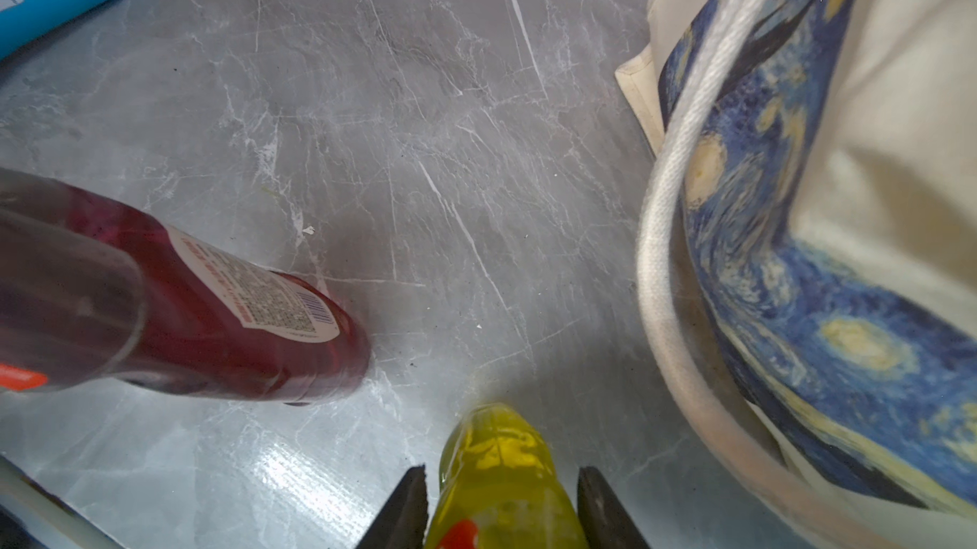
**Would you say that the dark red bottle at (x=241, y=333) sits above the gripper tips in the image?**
yes

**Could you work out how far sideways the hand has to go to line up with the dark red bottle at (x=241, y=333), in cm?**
9.1 to the left

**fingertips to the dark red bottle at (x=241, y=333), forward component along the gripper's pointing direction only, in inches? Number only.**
1.6

